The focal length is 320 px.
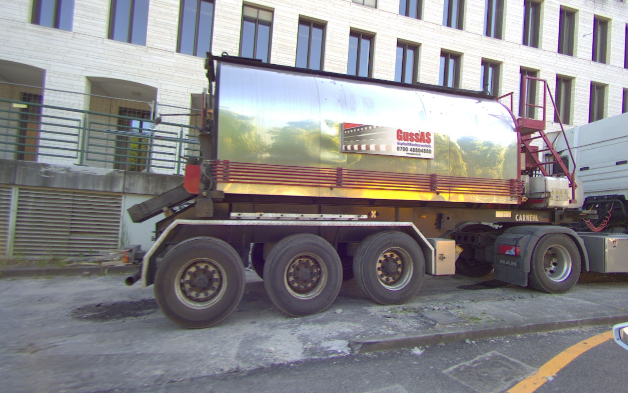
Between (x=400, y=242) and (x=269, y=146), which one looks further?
(x=400, y=242)

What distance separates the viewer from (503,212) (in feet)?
19.1

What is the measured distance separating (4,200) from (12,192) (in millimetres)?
212

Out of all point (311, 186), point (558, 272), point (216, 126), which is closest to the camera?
point (216, 126)

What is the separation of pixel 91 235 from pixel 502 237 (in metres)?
8.43

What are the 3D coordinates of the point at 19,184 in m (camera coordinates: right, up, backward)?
(-6.23, 0.28, -6.77)

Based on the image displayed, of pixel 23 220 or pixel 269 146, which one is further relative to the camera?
pixel 23 220

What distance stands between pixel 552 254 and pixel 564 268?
28 centimetres

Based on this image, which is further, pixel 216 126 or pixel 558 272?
pixel 558 272

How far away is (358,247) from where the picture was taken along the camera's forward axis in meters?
4.53

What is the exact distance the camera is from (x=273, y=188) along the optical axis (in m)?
4.34

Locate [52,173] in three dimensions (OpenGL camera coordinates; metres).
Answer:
(-5.60, 0.52, -6.82)

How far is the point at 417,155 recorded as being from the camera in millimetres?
4879

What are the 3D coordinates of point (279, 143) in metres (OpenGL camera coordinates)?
(-0.49, 0.72, -4.35)

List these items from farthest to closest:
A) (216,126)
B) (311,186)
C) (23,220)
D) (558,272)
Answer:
(23,220)
(558,272)
(311,186)
(216,126)

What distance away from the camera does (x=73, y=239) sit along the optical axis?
7.05 meters

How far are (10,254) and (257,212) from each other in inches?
236

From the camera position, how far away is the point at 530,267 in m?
5.28

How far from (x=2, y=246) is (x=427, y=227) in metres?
8.48

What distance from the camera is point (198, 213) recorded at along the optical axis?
3.78m

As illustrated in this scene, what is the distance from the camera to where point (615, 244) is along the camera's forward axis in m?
5.77

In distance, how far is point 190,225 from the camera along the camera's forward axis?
4.30 metres

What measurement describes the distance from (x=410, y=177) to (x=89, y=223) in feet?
22.6
